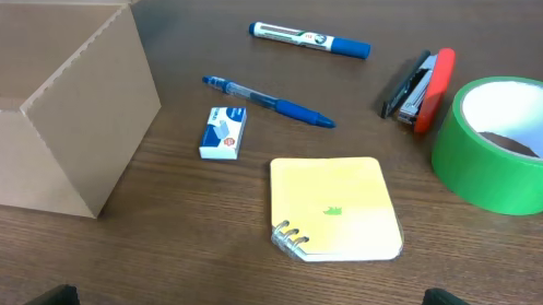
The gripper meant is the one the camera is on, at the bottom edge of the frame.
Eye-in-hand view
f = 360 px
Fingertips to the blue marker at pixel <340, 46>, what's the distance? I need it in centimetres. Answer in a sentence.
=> From the end effector fingertips to the blue marker at pixel <340, 46> it is 33.8 cm.
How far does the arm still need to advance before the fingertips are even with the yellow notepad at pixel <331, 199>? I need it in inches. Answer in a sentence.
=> Projected onto the approach axis, the distance from the fingertips to the yellow notepad at pixel <331, 199> comes to 5.7 in.
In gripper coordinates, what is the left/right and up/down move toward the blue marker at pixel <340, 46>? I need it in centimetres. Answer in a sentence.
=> In the tool frame, pointing the fingers straight at the blue marker at pixel <340, 46> calls for a shift of 9.1 cm right and 3.7 cm up.
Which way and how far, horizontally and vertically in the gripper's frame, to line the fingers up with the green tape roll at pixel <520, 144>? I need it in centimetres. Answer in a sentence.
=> The alignment correction needed for the green tape roll at pixel <520, 144> in gripper coordinates is 21.4 cm right and 2.5 cm down.
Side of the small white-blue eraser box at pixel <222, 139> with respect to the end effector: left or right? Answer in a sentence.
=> To bring the tool in line with the small white-blue eraser box at pixel <222, 139>, nudge it left.
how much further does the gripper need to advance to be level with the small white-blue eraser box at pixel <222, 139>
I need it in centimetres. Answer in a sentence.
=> Along the gripper's pointing direction, the small white-blue eraser box at pixel <222, 139> lies ahead of the fingertips by 20.3 cm.
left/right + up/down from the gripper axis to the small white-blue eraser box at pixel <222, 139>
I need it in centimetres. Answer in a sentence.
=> The sideways and vertical offset from the gripper's axis to the small white-blue eraser box at pixel <222, 139> is 2.5 cm left and 2.4 cm down.
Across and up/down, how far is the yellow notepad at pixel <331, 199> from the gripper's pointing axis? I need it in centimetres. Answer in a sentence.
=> The alignment correction needed for the yellow notepad at pixel <331, 199> in the gripper frame is 5.4 cm right and 4.7 cm down.
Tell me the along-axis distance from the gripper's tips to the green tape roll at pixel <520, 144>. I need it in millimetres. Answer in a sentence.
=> The forward distance from the fingertips along the tool axis to the green tape roll at pixel <520, 144> is 195 mm.
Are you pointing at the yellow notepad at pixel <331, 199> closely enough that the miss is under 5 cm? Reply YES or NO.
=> NO
